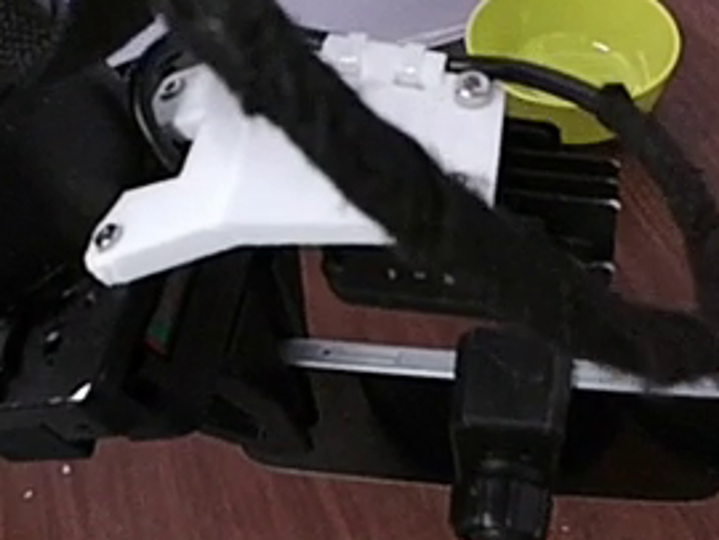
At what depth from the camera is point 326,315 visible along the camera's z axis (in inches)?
17.23

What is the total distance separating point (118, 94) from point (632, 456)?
0.501 ft

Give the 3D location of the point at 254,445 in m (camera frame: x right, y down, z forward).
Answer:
(-0.030, 0.049, 0.251)

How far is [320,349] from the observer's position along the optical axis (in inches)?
8.87

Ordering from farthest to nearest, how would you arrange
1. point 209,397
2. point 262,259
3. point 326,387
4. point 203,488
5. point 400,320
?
point 400,320
point 203,488
point 326,387
point 262,259
point 209,397

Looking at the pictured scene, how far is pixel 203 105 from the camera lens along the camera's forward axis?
0.576 feet

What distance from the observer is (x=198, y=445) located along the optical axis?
403 mm

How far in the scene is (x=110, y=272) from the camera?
0.522ft

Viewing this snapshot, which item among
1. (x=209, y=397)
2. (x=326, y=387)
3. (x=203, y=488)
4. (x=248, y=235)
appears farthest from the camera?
(x=203, y=488)

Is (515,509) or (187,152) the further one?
(515,509)

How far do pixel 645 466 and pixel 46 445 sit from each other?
15.0 centimetres

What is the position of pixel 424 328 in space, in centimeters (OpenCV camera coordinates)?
(3.1, 2.8, 42.5)

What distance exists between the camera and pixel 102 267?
159 mm

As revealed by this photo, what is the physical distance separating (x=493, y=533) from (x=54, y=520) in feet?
0.835

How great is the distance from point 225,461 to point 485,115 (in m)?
0.274

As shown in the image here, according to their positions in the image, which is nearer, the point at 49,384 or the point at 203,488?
the point at 49,384

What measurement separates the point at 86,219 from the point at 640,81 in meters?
0.380

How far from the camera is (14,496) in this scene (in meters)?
0.399

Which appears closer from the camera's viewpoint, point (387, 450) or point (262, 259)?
point (262, 259)

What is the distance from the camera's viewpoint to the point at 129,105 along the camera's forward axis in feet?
0.569

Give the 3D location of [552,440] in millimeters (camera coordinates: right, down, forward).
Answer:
(44, 39, 200)

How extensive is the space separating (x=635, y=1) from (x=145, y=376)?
1.328ft

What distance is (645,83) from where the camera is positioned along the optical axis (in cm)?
42.7
